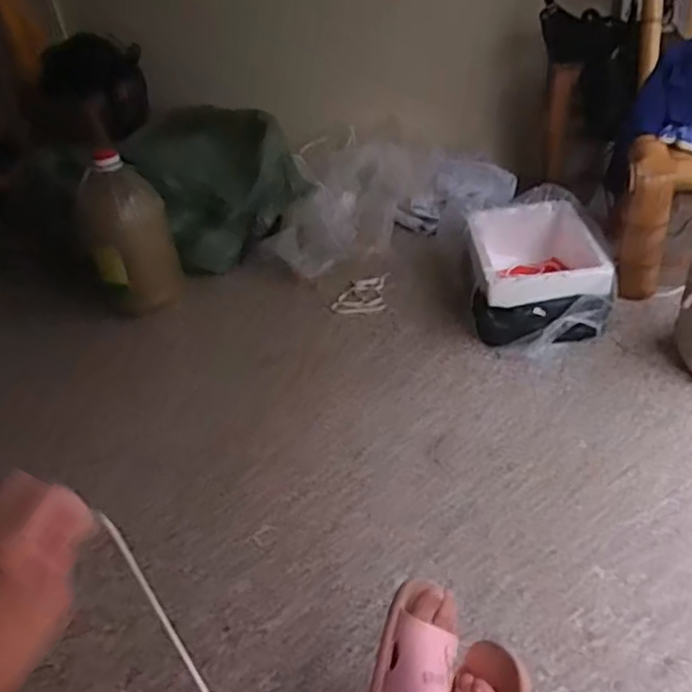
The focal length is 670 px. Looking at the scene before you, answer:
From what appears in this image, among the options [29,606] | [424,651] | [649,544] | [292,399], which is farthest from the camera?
[292,399]

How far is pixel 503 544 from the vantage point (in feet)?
3.352

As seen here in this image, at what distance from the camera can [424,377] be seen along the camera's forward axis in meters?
1.324

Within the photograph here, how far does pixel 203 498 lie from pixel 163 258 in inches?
24.59

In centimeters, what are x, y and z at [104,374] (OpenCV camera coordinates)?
(-49.9, 5.9, 138.2)

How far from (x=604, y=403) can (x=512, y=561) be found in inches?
15.38

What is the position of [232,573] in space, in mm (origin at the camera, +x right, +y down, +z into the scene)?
(-174, 349, 1025)

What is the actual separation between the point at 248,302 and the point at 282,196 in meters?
0.323

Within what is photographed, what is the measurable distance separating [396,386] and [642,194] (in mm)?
628

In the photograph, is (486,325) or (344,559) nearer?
(344,559)

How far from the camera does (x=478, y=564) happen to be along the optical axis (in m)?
1.001

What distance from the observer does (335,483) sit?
3.748ft

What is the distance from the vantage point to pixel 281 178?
167.0 centimetres

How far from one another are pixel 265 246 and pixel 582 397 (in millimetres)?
846

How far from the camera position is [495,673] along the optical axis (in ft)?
2.254

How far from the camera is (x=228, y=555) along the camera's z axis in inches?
41.28

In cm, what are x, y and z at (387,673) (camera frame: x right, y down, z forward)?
(4.5, 35.1, 71.6)

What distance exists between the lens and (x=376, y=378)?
1.340 meters

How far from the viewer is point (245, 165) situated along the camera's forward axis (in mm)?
1639

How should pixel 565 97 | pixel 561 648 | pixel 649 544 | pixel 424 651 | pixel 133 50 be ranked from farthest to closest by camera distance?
pixel 133 50
pixel 565 97
pixel 649 544
pixel 561 648
pixel 424 651

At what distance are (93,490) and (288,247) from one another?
81.0 cm

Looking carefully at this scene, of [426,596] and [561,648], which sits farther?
[561,648]

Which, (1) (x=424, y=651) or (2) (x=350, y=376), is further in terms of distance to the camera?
(2) (x=350, y=376)
